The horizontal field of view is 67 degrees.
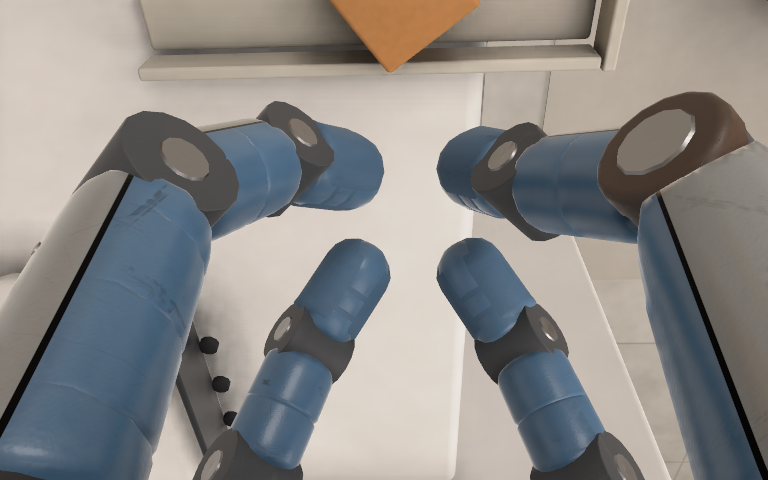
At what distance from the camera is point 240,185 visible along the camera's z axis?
10.6 centimetres

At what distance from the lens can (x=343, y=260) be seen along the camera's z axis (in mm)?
171

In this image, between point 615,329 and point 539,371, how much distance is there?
5.330ft

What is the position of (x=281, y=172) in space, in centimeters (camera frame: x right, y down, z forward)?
(-2.1, -1.4, 11.9)

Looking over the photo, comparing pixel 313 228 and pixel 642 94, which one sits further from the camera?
pixel 642 94

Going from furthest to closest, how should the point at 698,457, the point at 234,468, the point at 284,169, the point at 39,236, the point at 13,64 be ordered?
1. the point at 39,236
2. the point at 13,64
3. the point at 234,468
4. the point at 284,169
5. the point at 698,457

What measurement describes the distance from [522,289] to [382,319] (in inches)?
13.63

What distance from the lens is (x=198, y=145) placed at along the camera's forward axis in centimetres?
10.0

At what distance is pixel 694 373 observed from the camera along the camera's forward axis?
0.210ft

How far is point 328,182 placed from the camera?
5.49 inches

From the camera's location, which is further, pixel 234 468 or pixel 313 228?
pixel 313 228

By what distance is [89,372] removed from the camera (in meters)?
0.061

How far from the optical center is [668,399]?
1.821 m

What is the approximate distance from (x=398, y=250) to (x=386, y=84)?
0.453 feet

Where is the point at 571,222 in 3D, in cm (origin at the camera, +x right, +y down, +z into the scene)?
(3.6, -0.3, 11.0)

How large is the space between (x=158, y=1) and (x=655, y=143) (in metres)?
0.332

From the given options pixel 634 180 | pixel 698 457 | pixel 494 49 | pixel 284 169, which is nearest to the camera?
pixel 698 457

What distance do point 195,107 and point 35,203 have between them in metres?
0.161

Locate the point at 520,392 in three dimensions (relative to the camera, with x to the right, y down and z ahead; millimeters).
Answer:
(37, 41, 157)

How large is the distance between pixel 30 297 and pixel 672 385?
0.076 meters

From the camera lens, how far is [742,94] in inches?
47.88

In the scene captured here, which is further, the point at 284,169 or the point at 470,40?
the point at 470,40

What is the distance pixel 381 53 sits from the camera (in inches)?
12.07
